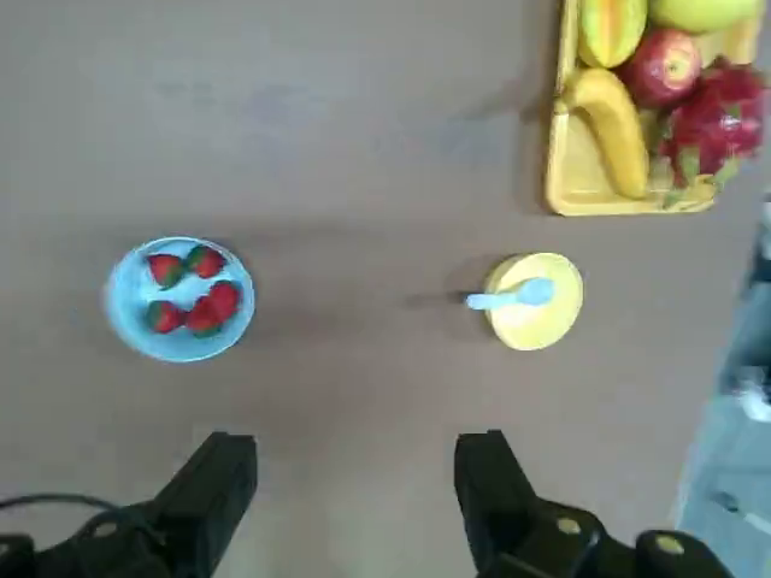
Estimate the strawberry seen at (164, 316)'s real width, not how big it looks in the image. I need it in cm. 3.3 centimeters
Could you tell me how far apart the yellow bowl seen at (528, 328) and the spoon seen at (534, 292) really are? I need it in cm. 5.0 centimeters
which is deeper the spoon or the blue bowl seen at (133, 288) the spoon
